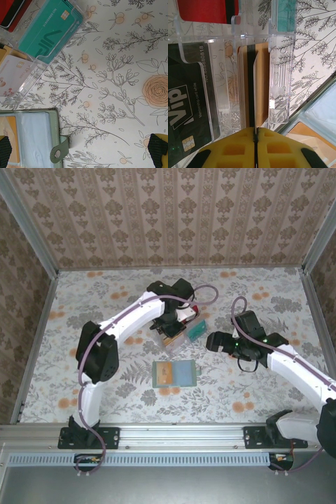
Q1. how far is the teal card at column 51, row 31 away from the gripper tips
(in cm) A rough figure will do.
A1. 16 centimetres

Q2. I need the approach-axis distance from the fingertips to the card holder at column 36, row 140. (in cm) A rough figure will do.
A2. 11 centimetres

Q3. sideways offset the card holder at column 36, row 140 vs gripper
(in cm) A rough figure will do.
A3. left: 7 centimetres

